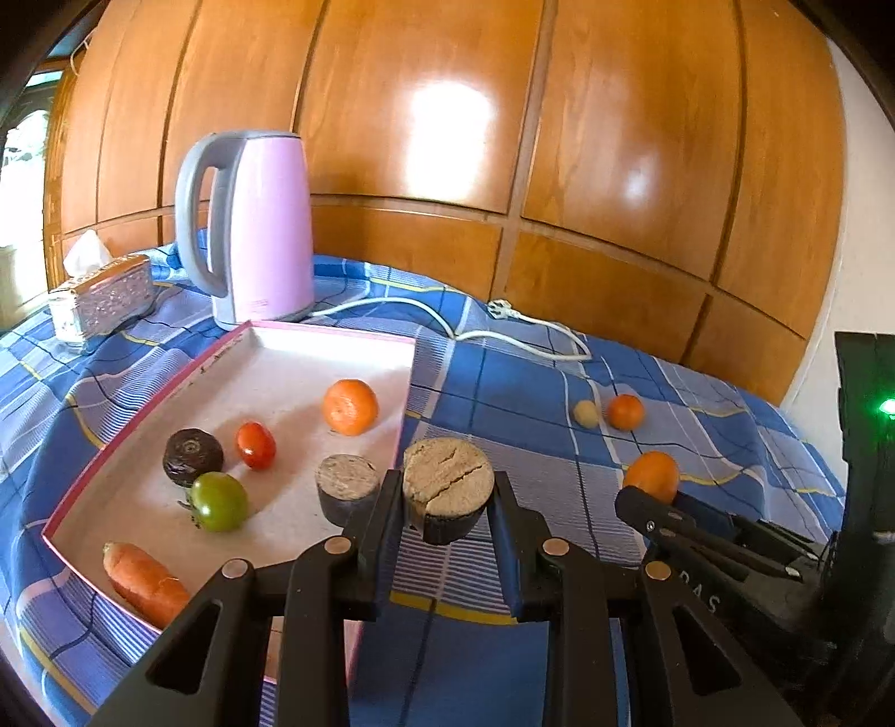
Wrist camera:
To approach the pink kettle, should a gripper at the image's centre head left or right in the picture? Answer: left
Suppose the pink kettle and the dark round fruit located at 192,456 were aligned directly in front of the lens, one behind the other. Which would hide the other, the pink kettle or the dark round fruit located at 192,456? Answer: the dark round fruit
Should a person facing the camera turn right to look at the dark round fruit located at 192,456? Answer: yes
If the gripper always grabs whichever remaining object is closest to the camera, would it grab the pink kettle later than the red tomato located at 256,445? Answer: yes
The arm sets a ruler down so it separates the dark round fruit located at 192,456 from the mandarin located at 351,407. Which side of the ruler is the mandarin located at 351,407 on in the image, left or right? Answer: right
